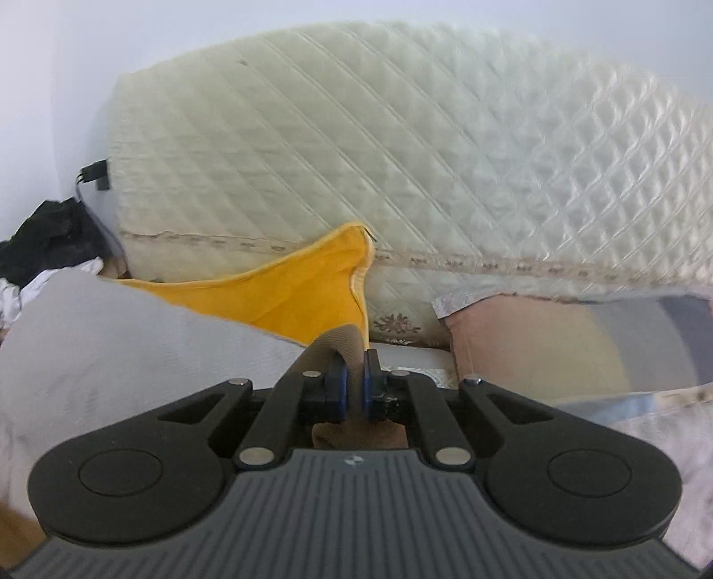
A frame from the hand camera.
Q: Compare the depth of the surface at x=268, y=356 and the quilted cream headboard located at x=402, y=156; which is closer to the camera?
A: surface at x=268, y=356
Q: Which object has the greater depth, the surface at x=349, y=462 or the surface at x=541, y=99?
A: surface at x=541, y=99
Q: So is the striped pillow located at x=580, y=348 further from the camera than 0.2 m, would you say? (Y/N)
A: Y
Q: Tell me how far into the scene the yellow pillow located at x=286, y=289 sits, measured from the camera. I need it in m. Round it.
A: 0.44
